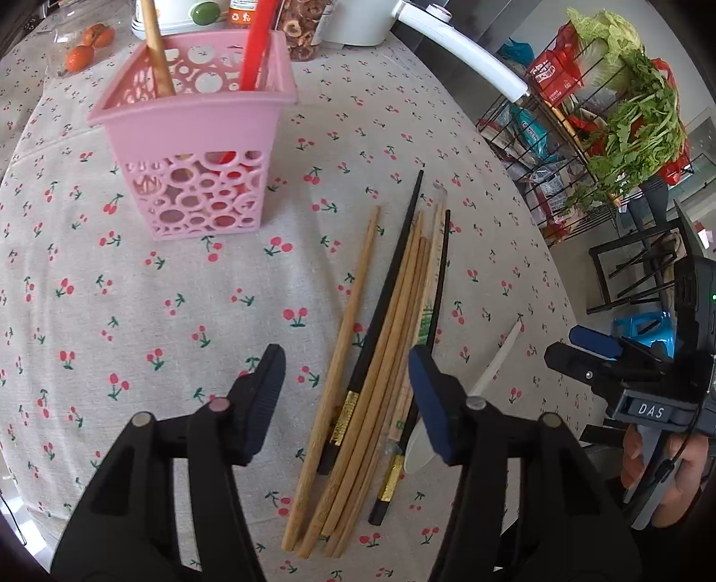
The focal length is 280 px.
Prompt: Nearer to camera: the pink perforated plastic utensil basket located at (201, 148), or the cherry-print tablecloth located at (178, 313)? Tell me briefly.
Response: I'd say the pink perforated plastic utensil basket.

Prompt: what depth is the spot at pixel (384, 373) at
Tell me briefly.
Response: 15 centimeters.

Prompt: Estimate depth: the spot at pixel (231, 109). Tell me briefly.
Response: It's roughly 7 centimeters from the lens.

Prompt: Can you estimate how far the spot at pixel (439, 297) is from the cherry-print tablecloth located at (178, 313)? Tell me briefly.
Response: Approximately 17 centimeters.

Prompt: How far is the spot at pixel (497, 116) from where the picture was taken? Tell me briefly.
Response: 44 centimeters from the camera.

Prompt: Determine whether the spot at pixel (368, 88) is located at a distance greater than 20 centimeters from the camera. Write 1 for yes and 0 for no.
Response: 1

Prompt: Distance from camera: which is greater, the spot at pixel (439, 297) or the spot at pixel (195, 151)? Tell me briefly.
Response: It's the spot at pixel (439, 297).

Prompt: Between the pink perforated plastic utensil basket located at (201, 148) and the spot at pixel (368, 88), how far is it? Tell me briefly.
Response: Approximately 26 centimeters.

